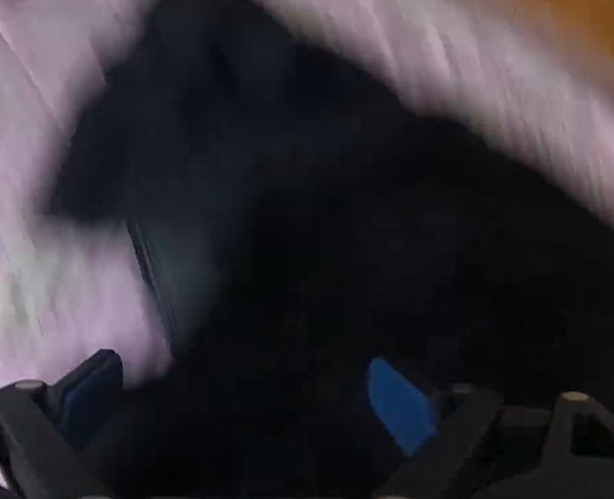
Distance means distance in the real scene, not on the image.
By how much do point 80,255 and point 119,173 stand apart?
48 millimetres

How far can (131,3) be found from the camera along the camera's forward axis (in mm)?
293

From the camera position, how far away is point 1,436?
0.07m

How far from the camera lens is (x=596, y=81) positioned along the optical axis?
496 mm

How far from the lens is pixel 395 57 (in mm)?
367

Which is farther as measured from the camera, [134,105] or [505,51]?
[505,51]

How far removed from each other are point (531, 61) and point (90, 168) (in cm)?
43.0

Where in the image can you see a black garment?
[378, 219]

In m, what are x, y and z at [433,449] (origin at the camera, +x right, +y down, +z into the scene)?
(0.021, 0.033, 0.076)

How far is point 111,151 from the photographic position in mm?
242

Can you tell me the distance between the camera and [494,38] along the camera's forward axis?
17.25 inches

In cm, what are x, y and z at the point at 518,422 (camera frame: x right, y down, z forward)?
(4.2, 3.4, 8.8)

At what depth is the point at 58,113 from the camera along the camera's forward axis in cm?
24.1

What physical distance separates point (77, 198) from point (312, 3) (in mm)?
246

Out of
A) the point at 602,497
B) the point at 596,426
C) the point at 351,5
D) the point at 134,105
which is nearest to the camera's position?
the point at 602,497

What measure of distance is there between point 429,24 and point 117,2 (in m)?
0.27

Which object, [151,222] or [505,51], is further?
[505,51]

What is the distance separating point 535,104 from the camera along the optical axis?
1.379ft
